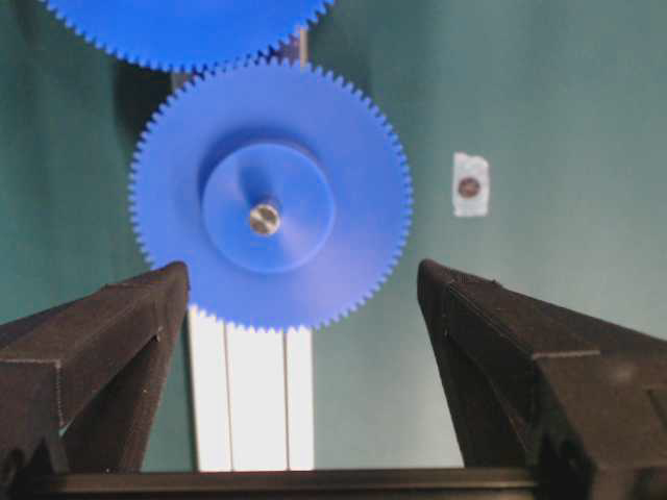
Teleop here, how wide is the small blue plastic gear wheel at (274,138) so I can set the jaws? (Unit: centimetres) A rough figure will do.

12 cm.

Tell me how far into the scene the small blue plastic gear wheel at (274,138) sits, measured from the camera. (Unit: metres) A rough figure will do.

0.28 m.

